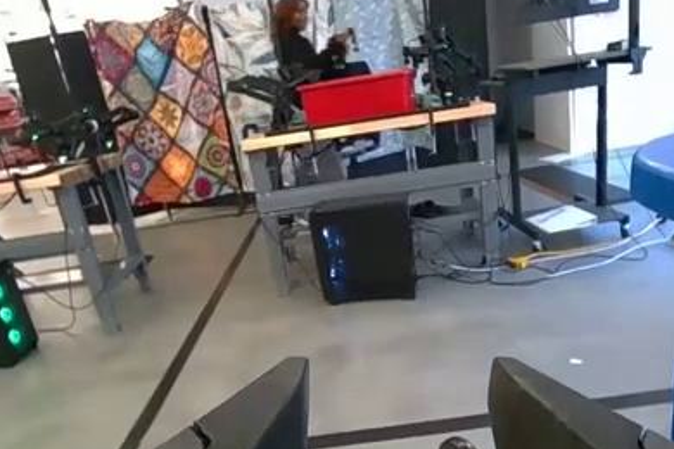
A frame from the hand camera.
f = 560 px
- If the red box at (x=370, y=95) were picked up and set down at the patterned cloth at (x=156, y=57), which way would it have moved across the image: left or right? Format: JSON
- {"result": "left"}
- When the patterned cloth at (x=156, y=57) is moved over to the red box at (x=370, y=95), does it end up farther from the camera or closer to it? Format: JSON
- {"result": "closer"}
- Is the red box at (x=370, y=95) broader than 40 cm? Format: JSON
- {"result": false}
